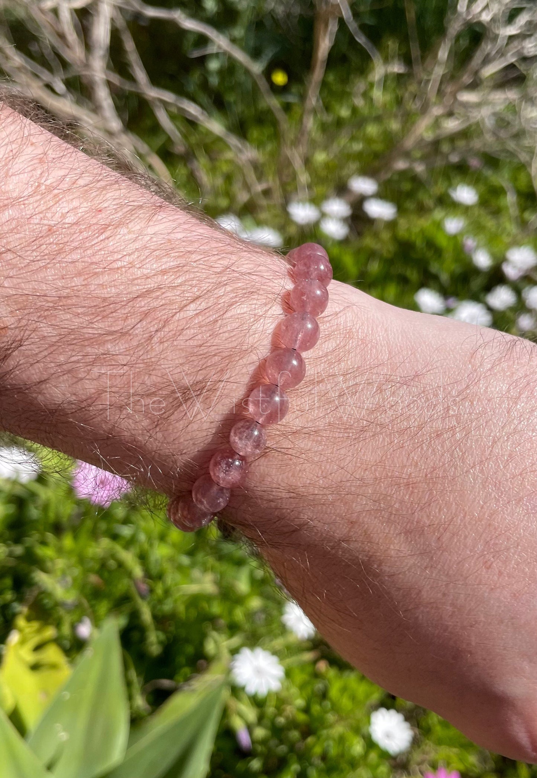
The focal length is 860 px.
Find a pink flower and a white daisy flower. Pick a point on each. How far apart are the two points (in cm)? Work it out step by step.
Pink flower: pixel (97, 484), depth: about 66.3 cm
White daisy flower: pixel (257, 671), depth: about 75.3 cm
Gap in the image plane: about 21.2 cm
Depth gap = 75.3 - 66.3 = 9.0 cm
Distance = sqrt(gap in the image plane^2 + depth gap^2) = sqrt(21.2^2 + 9.0^2) = 23.0 cm
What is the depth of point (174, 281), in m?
0.552
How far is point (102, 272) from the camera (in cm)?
54.1
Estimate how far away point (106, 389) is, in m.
0.538
